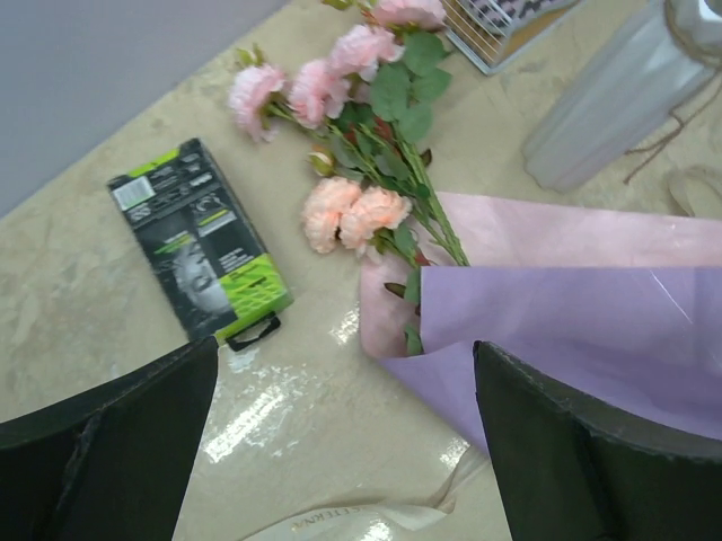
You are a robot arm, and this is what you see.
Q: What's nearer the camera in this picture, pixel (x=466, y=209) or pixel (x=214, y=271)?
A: pixel (x=214, y=271)
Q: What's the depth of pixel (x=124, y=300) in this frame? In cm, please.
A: 44.4
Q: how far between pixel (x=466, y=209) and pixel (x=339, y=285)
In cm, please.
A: 16.2
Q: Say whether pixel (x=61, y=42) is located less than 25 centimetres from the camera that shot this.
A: no
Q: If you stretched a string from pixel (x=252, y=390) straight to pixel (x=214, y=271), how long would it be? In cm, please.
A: 12.5
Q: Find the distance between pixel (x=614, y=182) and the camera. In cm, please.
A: 49.6
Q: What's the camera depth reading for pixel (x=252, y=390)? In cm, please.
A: 43.3
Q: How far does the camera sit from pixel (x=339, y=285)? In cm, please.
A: 45.7
